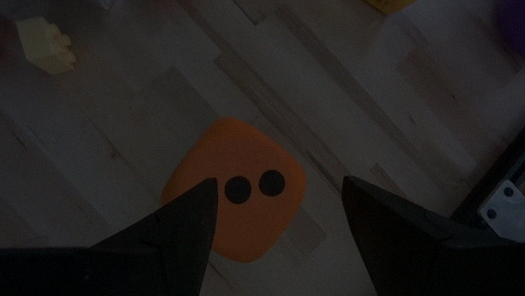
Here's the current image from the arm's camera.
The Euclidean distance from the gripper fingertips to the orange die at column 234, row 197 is 67 millimetres.
